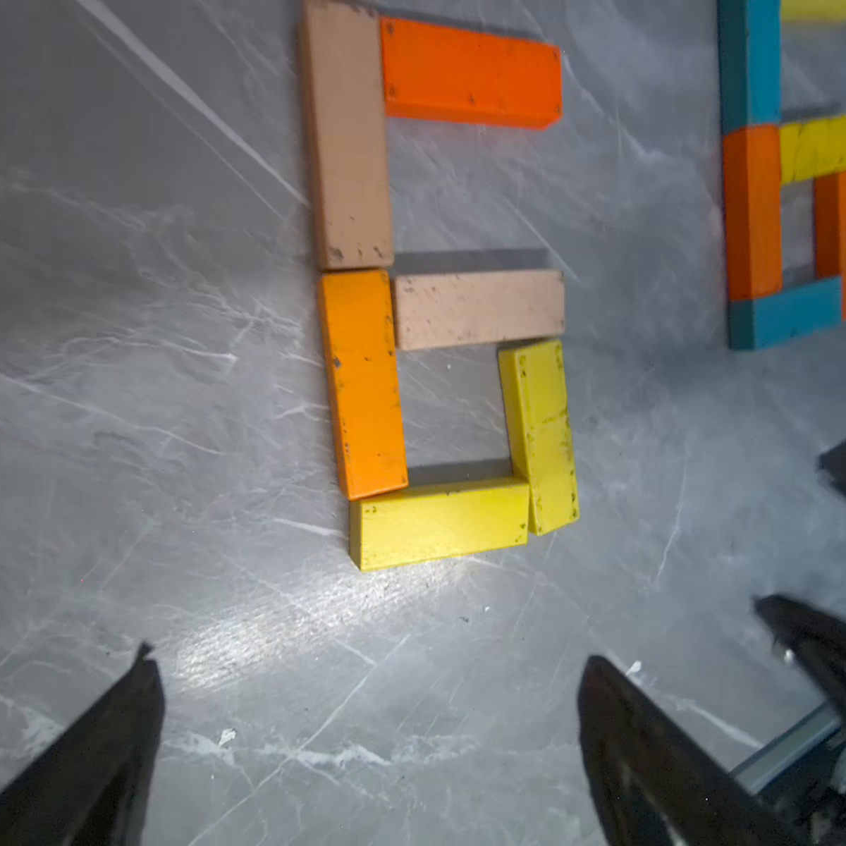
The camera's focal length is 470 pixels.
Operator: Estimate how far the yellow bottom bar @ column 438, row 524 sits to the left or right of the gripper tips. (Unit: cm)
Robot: Right by 2.9 centimetres.
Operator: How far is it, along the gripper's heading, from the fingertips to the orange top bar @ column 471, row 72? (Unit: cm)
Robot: 17.6 centimetres.
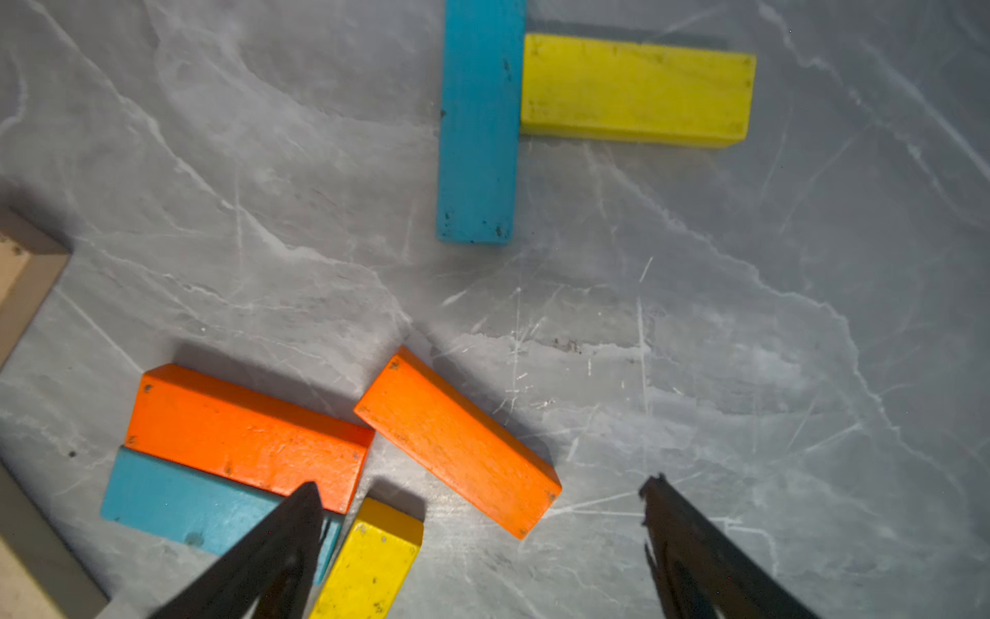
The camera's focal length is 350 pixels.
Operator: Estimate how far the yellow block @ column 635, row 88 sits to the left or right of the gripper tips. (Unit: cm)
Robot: Right by 5.6 centimetres.
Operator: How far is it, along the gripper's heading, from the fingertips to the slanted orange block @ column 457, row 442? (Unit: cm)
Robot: 4.3 centimetres.
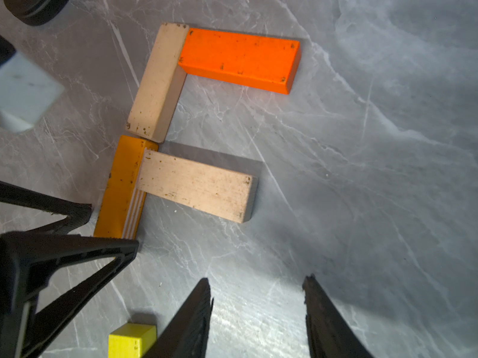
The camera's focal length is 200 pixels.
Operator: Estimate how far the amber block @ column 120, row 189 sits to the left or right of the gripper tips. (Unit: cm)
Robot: Left by 10.8 centimetres.
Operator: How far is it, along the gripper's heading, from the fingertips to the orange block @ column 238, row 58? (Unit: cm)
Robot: 9.7 centimetres.
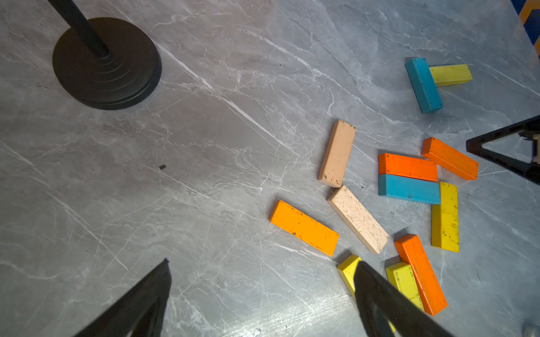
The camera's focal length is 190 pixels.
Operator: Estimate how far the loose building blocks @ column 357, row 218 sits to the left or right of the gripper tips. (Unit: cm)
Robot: Right by 12.2 centimetres.
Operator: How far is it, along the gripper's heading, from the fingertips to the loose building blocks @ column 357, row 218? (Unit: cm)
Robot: 12.7 centimetres.
